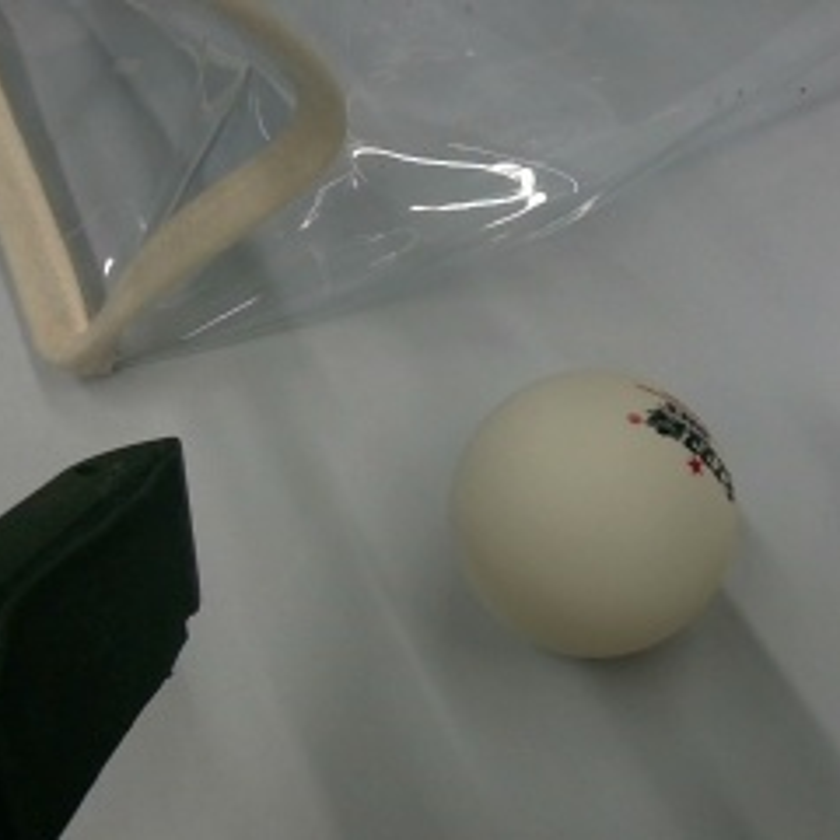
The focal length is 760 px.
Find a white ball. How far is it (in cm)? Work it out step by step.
Position in the image: (593, 491)
Edge pixels: (525, 388), (659, 638)
Size in pixels = √((659 - 525)² + (638 - 388)²) = 284 px
Physical size ≈ 3.7 cm
Depth = focal length × physical size / size in pixels = 760 × 3.7 / 284 = 9.9 cm
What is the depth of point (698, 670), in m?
0.118
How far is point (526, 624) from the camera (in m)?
0.102
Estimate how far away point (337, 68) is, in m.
0.181
